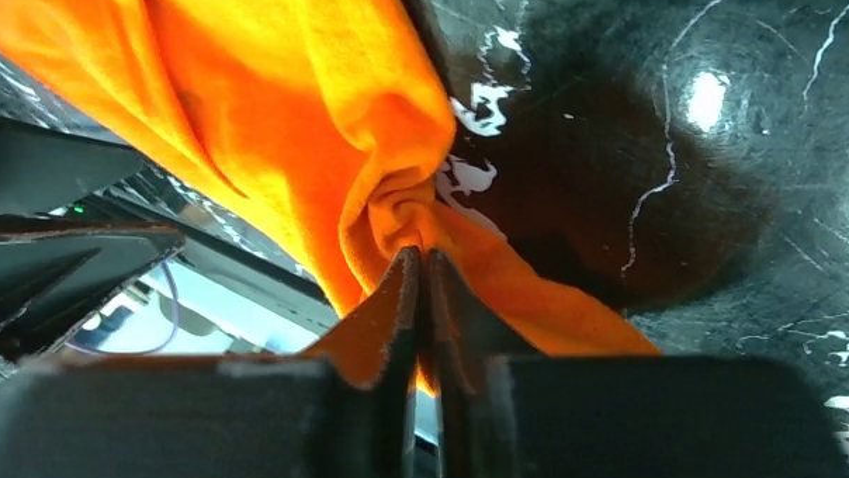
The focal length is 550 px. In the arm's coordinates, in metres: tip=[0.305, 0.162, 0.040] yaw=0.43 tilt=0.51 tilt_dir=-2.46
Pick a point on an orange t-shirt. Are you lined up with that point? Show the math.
Orange t-shirt: pixel (256, 30)
Spot straight below the gripper: (444, 226)
Offset right in the image ≈ -0.063 m
Offset up in the image ≈ 0.035 m
Image right, in the arm's axes = (cos(yaw), sin(yaw)) = (cos(0.43), sin(0.43)) = (0.909, 0.417)
Image up, in the arm's axes = (-sin(yaw), cos(yaw)) = (-0.417, 0.909)
Move = offset right × image right + offset up × image up = -0.063 × (0.909, 0.417) + 0.035 × (-0.417, 0.909) = (-0.072, 0.006) m
Target = tip + move = (0.305, 0.162) + (-0.072, 0.006) = (0.233, 0.168) m
Distance to move = √((-0.072)² + 0.006²) = 0.072 m
Lined up (within 0.02 m)? 0.072 ≥ 0.02, so no
